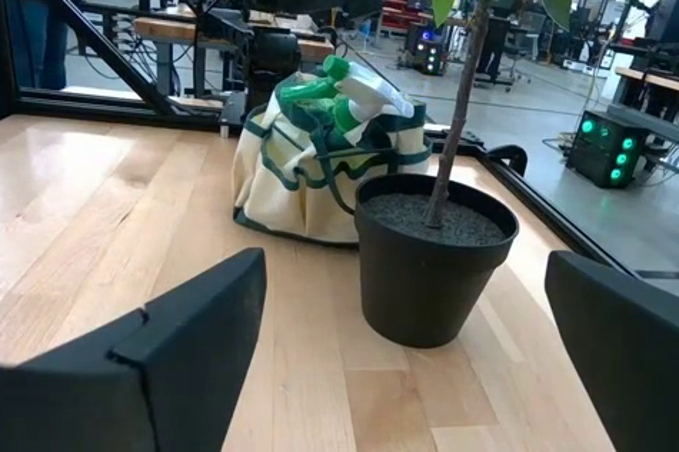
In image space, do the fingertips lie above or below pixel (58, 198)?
below
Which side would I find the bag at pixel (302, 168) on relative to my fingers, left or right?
left
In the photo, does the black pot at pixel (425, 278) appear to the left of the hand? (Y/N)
N
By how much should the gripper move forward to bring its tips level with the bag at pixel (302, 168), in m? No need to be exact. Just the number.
0.29
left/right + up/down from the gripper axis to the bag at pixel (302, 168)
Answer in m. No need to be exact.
left: 0.07, down: 0.07
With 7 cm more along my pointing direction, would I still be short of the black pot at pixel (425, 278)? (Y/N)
Y
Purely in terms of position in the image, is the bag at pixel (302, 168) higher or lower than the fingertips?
higher
